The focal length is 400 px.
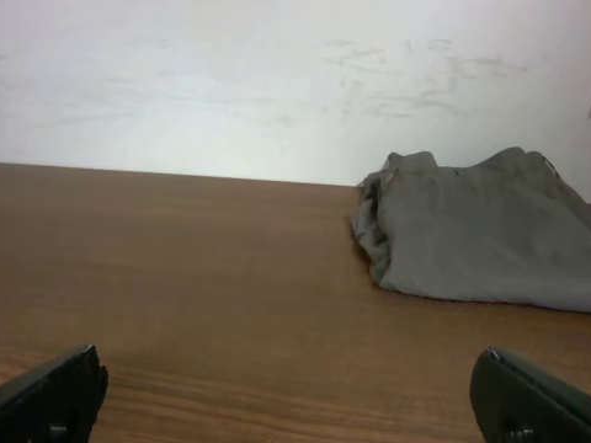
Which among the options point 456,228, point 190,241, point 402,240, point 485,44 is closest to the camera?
point 402,240

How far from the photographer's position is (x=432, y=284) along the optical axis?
0.379 meters

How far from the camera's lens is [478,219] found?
1.470 ft

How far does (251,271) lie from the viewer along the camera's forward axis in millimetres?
423

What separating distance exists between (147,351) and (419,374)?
0.217 metres

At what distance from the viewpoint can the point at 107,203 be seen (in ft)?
1.806

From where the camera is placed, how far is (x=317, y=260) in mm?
443

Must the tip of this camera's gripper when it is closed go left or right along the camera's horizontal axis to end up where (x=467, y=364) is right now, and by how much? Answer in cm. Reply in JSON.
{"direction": "right", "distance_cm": 14.0}

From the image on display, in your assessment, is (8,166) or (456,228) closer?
(456,228)

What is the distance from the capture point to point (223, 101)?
58.5 cm

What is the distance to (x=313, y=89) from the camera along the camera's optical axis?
563mm

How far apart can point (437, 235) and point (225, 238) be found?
239mm

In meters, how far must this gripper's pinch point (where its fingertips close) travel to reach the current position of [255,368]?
0.231

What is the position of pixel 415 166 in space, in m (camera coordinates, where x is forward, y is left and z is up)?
(0.496, -0.148, 0.068)

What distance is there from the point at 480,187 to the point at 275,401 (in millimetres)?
358

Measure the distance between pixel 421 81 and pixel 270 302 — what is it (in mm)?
367

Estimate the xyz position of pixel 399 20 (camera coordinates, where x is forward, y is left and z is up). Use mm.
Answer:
(509, -133, 257)

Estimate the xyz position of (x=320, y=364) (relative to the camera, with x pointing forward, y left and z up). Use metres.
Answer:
(0.316, -0.020, -0.113)

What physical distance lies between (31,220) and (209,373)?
0.358 meters

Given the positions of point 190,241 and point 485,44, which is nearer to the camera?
point 190,241

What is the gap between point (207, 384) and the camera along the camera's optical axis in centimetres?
29.5

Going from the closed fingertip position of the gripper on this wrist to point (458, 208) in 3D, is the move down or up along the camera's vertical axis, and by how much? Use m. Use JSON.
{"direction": "up", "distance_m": 0.049}

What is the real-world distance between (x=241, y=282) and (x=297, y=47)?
33.1 cm

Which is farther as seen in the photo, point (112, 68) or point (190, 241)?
point (112, 68)

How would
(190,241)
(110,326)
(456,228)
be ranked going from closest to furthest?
1. (110,326)
2. (456,228)
3. (190,241)

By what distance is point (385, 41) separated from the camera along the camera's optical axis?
523 millimetres

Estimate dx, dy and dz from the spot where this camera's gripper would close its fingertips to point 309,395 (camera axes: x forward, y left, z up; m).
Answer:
(0.195, -0.012, -0.092)
